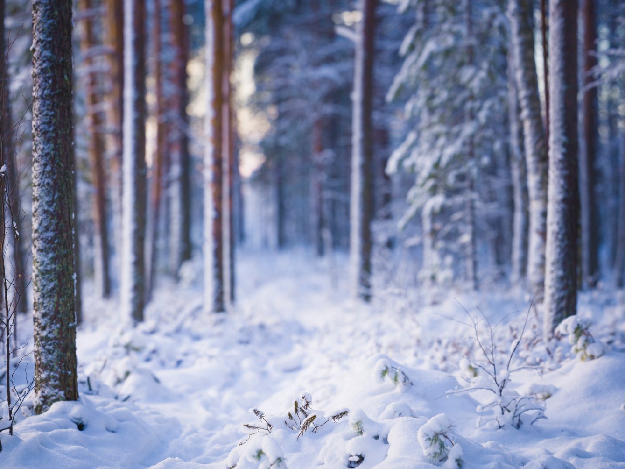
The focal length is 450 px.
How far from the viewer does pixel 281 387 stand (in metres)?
6.25

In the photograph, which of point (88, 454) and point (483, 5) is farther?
point (483, 5)

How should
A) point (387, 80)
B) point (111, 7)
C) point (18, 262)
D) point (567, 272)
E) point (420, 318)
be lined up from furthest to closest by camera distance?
point (387, 80)
point (111, 7)
point (420, 318)
point (567, 272)
point (18, 262)

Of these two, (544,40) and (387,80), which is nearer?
(544,40)

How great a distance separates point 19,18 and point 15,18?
3.1 inches

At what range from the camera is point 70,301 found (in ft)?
13.4

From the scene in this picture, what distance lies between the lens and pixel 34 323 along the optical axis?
4.05m

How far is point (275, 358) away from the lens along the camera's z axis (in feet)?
25.7

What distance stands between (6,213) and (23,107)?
6.02 m

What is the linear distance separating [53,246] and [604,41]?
63.3 feet

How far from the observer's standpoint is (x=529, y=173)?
751cm

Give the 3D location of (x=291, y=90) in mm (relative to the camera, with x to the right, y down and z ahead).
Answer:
(-985, -6507, 20722)

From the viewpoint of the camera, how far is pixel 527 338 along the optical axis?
19.6ft

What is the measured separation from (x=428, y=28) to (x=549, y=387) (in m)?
11.8

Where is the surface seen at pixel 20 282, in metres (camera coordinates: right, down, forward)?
(-2.73, 0.45, 3.99)

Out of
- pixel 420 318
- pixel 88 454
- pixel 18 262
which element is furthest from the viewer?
pixel 420 318

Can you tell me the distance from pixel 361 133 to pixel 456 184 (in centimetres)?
250

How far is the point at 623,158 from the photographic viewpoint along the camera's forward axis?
17979 millimetres

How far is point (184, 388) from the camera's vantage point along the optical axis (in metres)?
6.02

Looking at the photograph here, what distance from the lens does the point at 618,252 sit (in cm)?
1668

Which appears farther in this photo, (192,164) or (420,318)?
(192,164)

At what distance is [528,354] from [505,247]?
16691 mm

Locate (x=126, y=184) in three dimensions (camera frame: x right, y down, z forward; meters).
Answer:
(-3.71, -0.99, 8.73)
